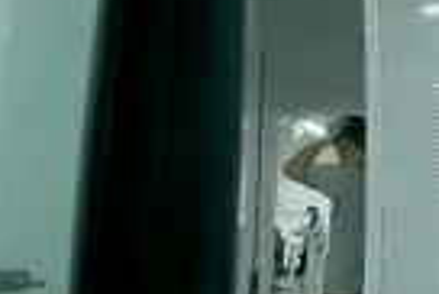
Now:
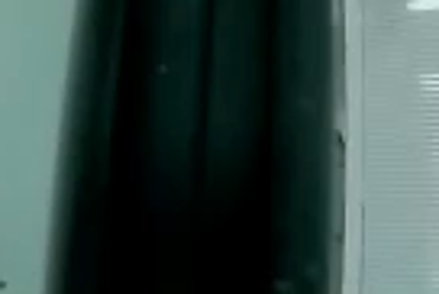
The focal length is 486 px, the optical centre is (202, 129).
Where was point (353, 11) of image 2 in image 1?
[372, 21]
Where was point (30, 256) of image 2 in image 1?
[59, 259]
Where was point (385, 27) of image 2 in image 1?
[403, 35]
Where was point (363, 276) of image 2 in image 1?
[382, 273]
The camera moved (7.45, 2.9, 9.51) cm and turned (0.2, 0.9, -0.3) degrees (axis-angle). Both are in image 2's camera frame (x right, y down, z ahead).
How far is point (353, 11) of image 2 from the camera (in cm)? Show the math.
Same point in image 1: (372, 21)
Lens distortion: too large to triangulate
Depth by eye ≈ 171.0 cm
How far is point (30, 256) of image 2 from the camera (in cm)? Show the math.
Same point in image 1: (59, 259)
Lens distortion: too large to triangulate
Depth by eye ≈ 169.3 cm
